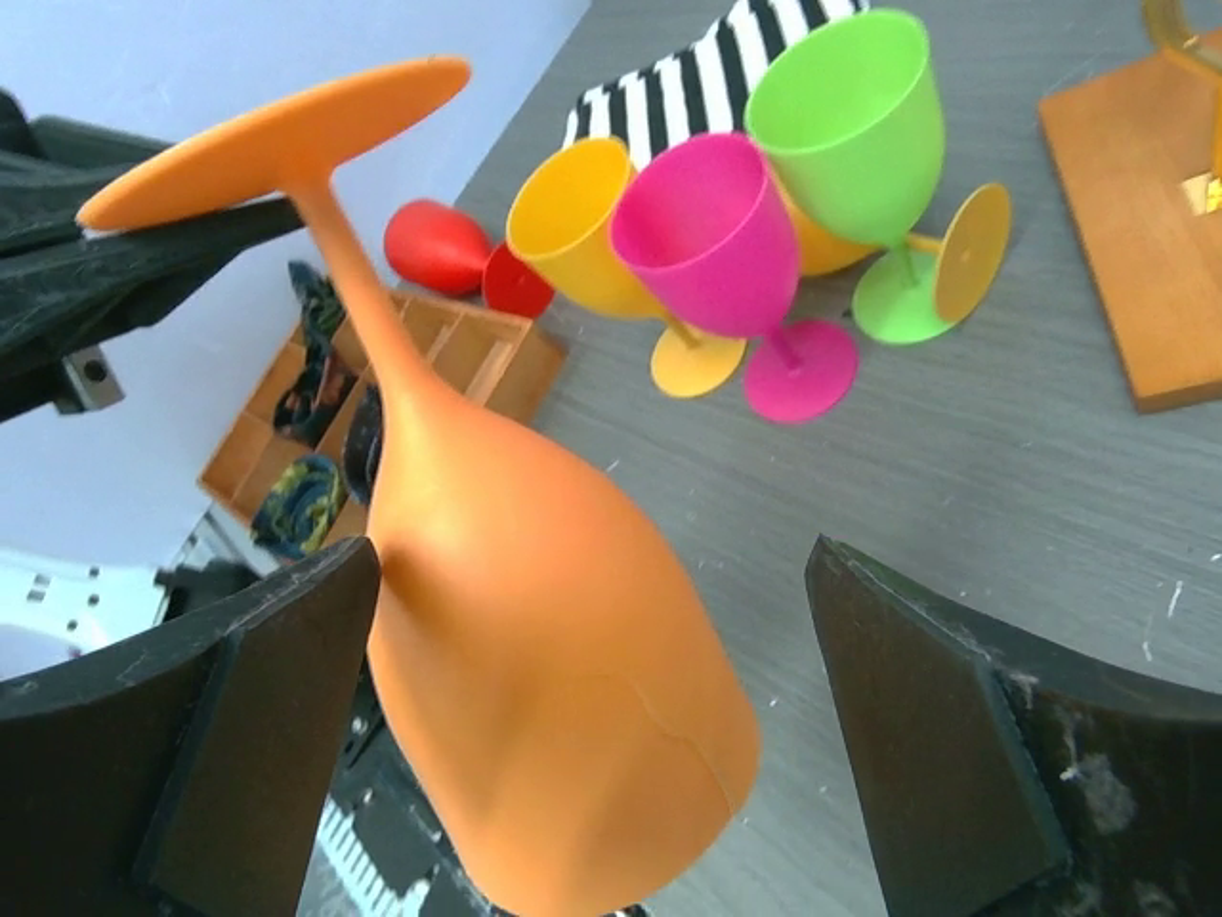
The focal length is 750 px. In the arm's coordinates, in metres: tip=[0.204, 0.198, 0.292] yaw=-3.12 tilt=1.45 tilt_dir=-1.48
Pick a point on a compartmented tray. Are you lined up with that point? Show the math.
Compartmented tray: pixel (527, 358)
Where the gripper would land if lowered vertically: (607, 568)
Error right in the image ≈ -0.209 m
Error up in the image ≈ 0.312 m
Image right, in the arm's axes = (cos(yaw), sin(yaw)) = (cos(-3.12), sin(-3.12)) = (-1.000, -0.022)
Image up, in the arm's axes = (-sin(yaw), cos(yaw)) = (0.022, -1.000)
Move = error right × image right + error up × image up = -0.209 × (-1.000, -0.022) + 0.312 × (0.022, -1.000) = (0.216, -0.307) m
Target = tip + move = (0.204, 0.198) + (0.216, -0.307) = (0.420, -0.109) m
Distance to move = √(0.216² + (-0.307)²) = 0.375 m
Lined up (within 0.02 m)? 0.375 ≥ 0.02, so no
